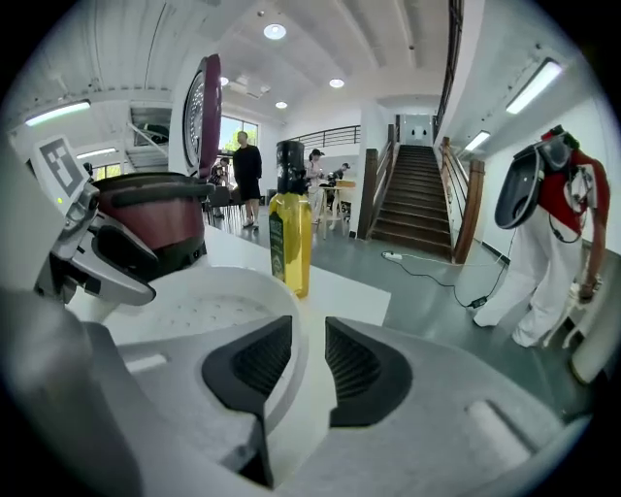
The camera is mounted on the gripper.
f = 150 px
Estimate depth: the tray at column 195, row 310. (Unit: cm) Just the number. 15.6
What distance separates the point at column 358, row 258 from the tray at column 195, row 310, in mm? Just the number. 1563
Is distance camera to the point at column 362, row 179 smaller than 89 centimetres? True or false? False.
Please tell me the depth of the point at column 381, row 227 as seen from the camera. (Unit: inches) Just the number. 84.1
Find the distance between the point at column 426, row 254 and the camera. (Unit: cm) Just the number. 154.7
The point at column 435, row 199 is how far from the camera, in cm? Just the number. 209.8
